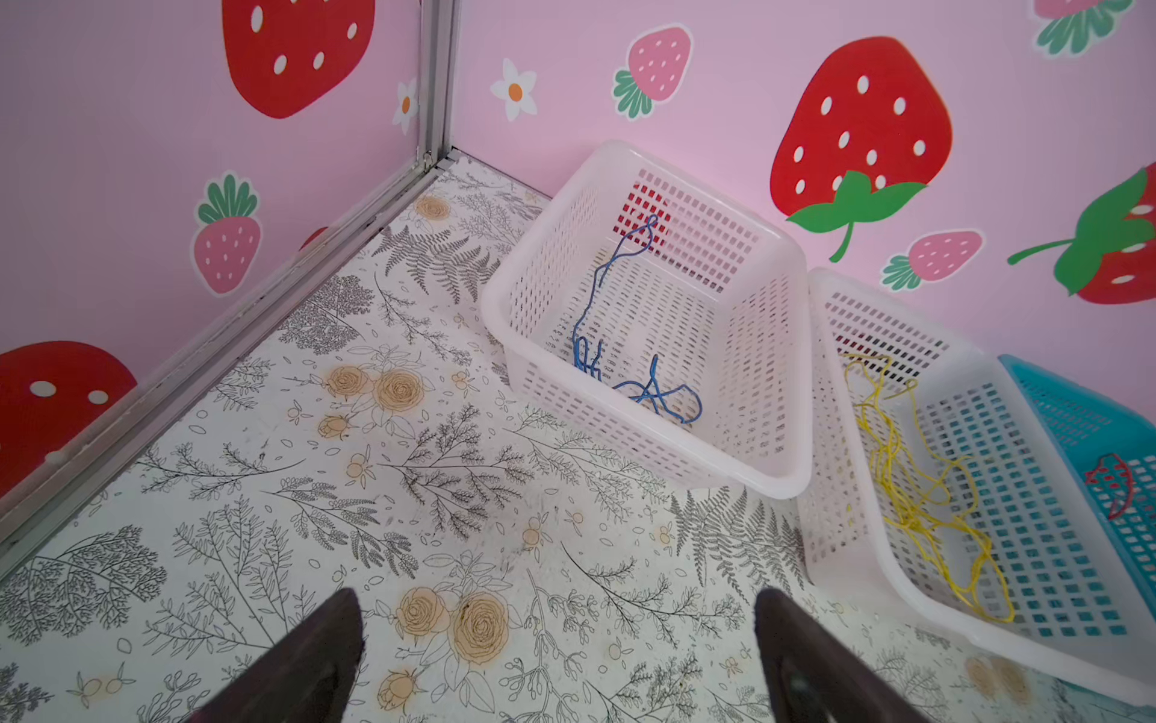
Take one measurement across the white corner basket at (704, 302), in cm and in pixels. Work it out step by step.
True span ~ 26.3 cm
Opposite edges: (523, 237), (810, 406)
Span in pixels = sqrt((810 - 523)**2 + (406 - 237)**2) = 333 px
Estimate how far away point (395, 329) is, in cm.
37.1
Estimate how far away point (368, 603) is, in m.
0.26
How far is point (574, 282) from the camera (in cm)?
46.8
